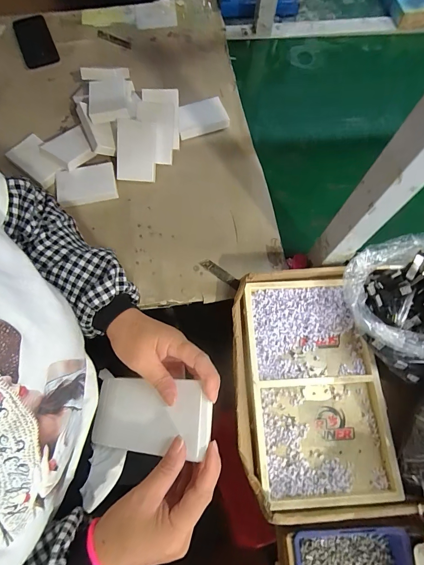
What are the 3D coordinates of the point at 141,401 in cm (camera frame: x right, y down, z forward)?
(-7.4, 12.6, 33.4)

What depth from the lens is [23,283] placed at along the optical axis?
0.245 meters

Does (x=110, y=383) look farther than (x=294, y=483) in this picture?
No

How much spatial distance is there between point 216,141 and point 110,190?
9.81 inches

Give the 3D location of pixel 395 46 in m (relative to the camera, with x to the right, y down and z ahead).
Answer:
(0.506, -0.652, 0.877)

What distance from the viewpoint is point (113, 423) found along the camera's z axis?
34.2 centimetres

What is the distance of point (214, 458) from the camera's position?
0.921 ft

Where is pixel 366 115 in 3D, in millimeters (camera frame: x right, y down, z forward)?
(356, -386, 734)

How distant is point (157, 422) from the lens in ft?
1.041

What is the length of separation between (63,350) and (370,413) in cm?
45.4

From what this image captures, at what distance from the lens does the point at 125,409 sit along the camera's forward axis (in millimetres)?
341

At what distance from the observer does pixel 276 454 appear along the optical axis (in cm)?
46.4

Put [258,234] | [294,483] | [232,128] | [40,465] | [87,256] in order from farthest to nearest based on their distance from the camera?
[232,128], [258,234], [294,483], [87,256], [40,465]

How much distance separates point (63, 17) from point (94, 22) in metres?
0.078

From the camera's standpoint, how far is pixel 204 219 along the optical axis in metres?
0.632

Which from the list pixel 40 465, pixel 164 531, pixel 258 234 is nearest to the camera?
pixel 40 465

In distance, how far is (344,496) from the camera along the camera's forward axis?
435 millimetres

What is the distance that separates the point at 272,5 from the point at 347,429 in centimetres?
96.9

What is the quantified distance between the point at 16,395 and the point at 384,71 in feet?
3.589

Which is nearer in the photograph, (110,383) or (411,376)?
(110,383)

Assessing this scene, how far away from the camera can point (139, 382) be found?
1.141 ft

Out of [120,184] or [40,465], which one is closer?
[40,465]

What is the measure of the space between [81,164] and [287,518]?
0.681 meters
